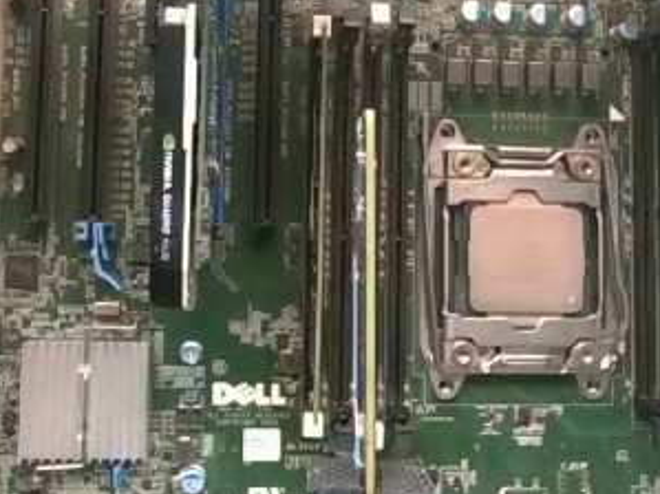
Find the distance between the metal-framed cpu socket at column 524, row 259 and the camera. (in cm) Number only. -> 32.4
Under 19 centimetres from the camera, the spot at pixel column 133, row 276? Answer yes or no. -> no
closer to camera: the spot at pixel column 195, row 170 or the spot at pixel column 3, row 459? -> spot at pixel column 195, row 170
